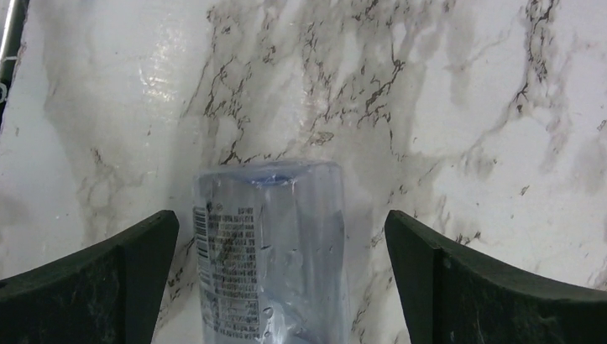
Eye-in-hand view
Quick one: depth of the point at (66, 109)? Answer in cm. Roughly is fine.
15 centimetres

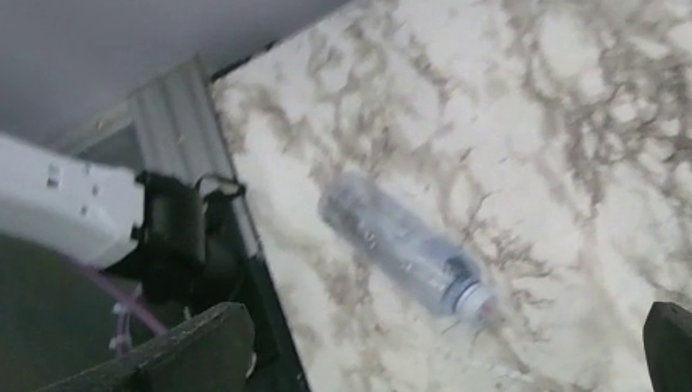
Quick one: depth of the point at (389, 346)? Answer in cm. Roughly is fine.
58 centimetres

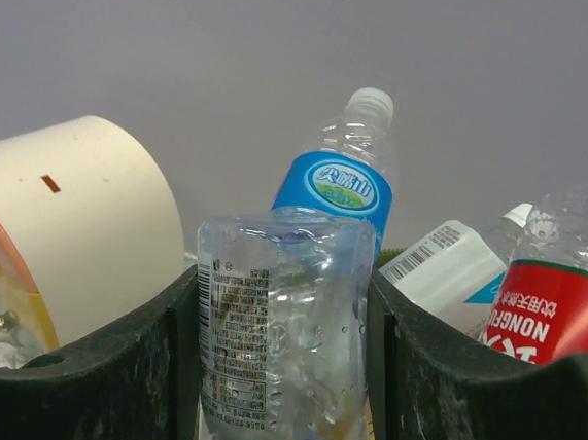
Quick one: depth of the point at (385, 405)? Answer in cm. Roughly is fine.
10 centimetres

